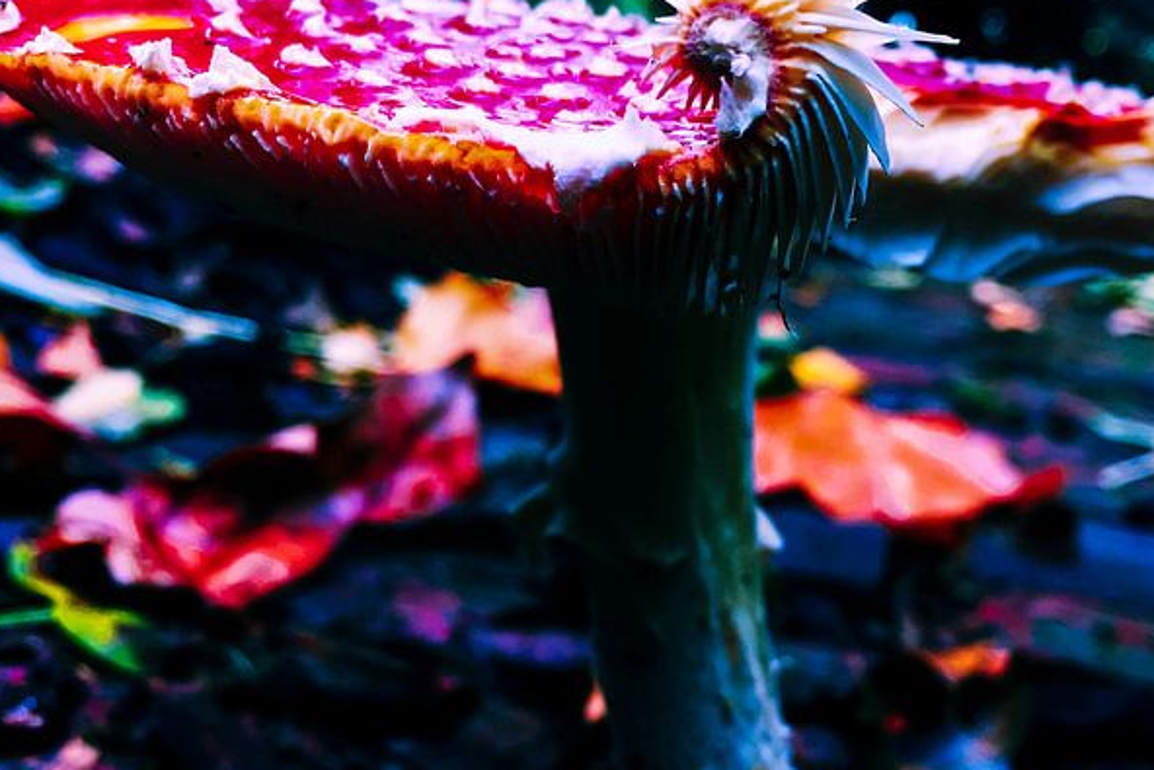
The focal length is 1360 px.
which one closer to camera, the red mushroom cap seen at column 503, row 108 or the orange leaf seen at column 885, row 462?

The red mushroom cap.

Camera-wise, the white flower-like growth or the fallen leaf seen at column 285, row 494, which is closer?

The white flower-like growth.

